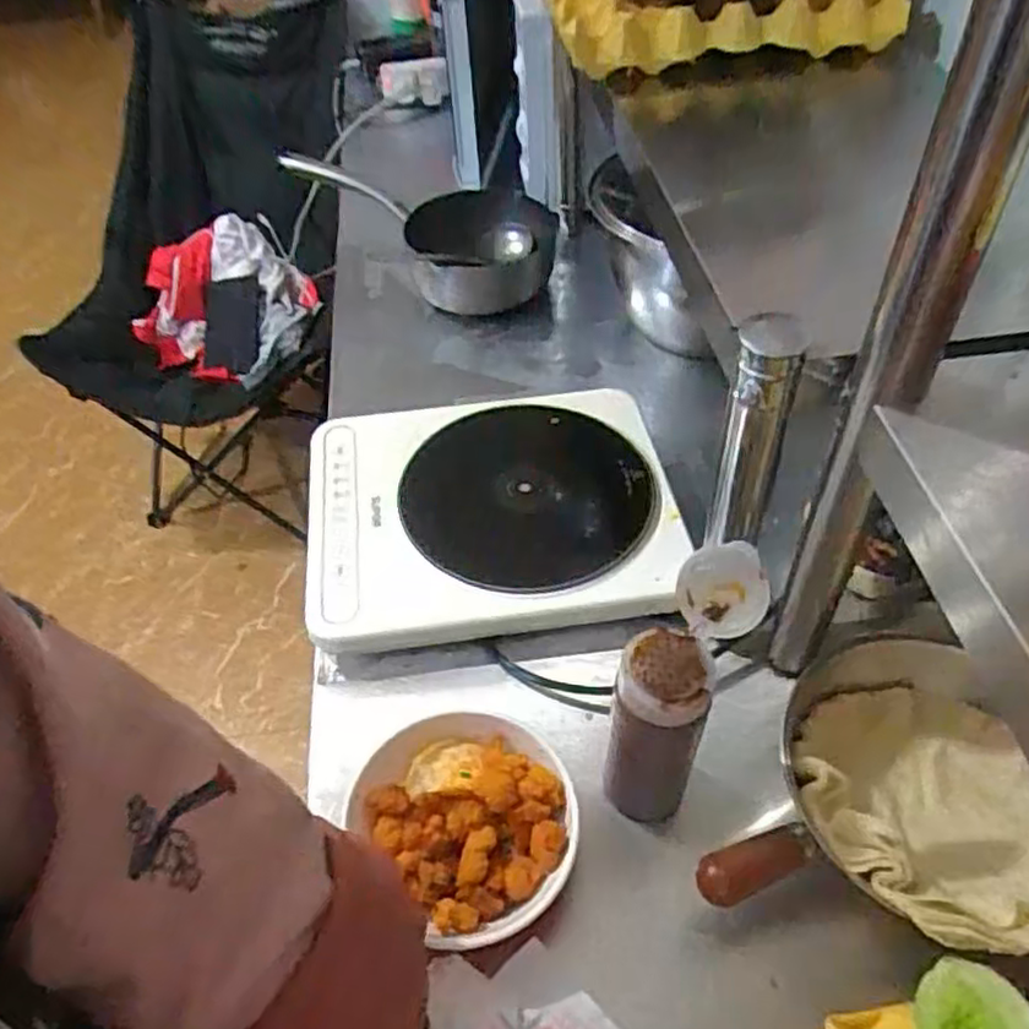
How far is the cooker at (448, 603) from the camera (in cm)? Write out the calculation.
Endpoints: (305, 577), (690, 535)
Actual size ≈ 34.3 cm
Size in pixels = √((690 − 305)² + (577 − 535)²) = 387 px
Focal length ≈ 810 px
Distance = focal length × actual size ÷ size in pixels = 810 × 34.3 ÷ 387 = 71.8 cm
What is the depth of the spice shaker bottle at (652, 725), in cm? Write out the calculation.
Endpoints: (677, 630), (635, 822)
Actual size ≈ 12.1 cm
Size in pixels = √((677 − 635)² + (822 − 630)²) = 197 px
Distance = focal length × actual size ÷ size in pixels = 810 × 12.1 ÷ 197 = 49.8 cm
